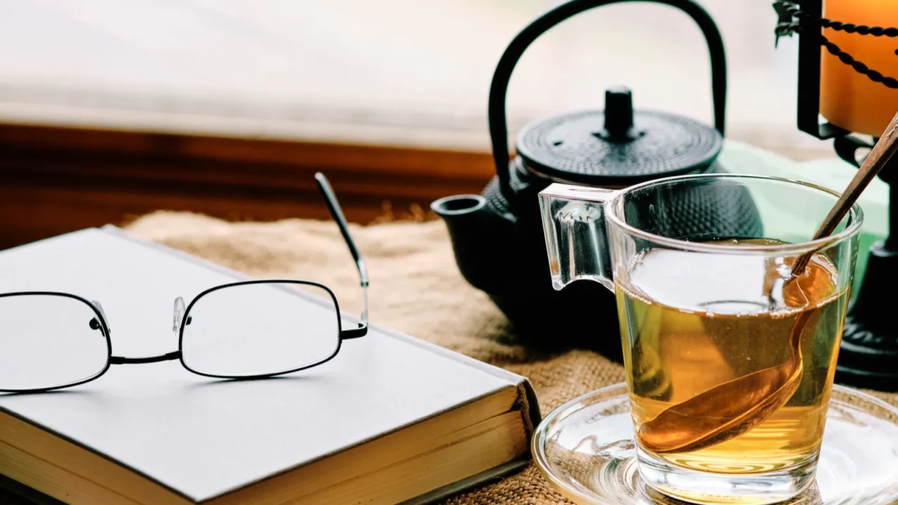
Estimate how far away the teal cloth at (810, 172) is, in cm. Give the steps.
Opposite edges: (725, 141), (864, 273)
True size ≈ 7.0 cm
Size in pixels = √((864 - 725)² + (273 - 141)²) = 192 px
Focal length ≈ 2560 px
Distance from the camera = focal length · true size / size in pixels = 2560 · 7.0 / 192 = 93.3 cm
